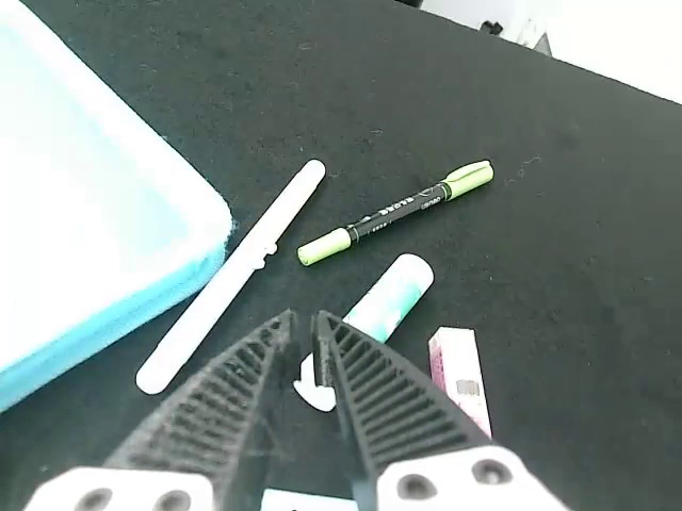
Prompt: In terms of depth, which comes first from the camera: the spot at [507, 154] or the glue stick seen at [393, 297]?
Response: the glue stick seen at [393, 297]

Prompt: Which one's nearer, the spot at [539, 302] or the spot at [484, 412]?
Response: The spot at [484, 412] is in front.

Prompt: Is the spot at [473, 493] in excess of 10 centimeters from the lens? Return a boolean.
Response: false

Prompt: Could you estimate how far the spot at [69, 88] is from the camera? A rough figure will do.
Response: Estimated at 24 centimeters.

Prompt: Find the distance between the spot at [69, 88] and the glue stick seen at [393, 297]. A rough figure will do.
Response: Just about 19 centimeters.

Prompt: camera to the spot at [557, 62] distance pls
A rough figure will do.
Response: The camera is 37 centimeters from the spot at [557, 62].

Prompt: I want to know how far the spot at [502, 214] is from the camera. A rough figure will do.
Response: 27 centimeters from the camera.

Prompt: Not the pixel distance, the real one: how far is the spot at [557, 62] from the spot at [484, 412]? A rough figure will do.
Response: roughly 30 centimeters

